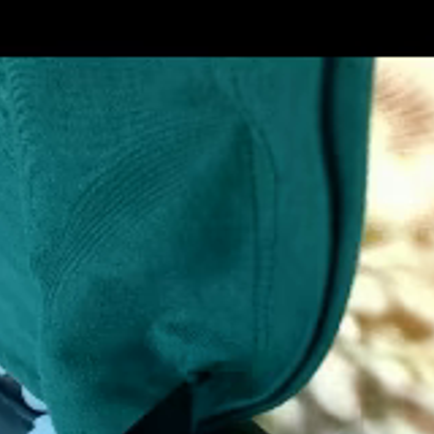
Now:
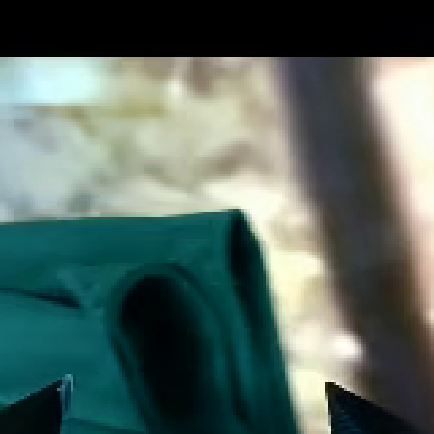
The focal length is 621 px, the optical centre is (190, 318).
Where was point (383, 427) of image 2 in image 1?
on the gripper
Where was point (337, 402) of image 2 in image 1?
on the gripper
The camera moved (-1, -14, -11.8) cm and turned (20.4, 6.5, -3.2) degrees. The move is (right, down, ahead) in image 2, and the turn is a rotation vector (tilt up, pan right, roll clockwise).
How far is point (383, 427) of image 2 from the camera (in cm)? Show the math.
In image 1: it moves with the camera, so can't triangulate
Depth ≈ 16.3 cm
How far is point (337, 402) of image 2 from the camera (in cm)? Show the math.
In image 1: it moves with the camera, so can't triangulate
Depth ≈ 18.5 cm
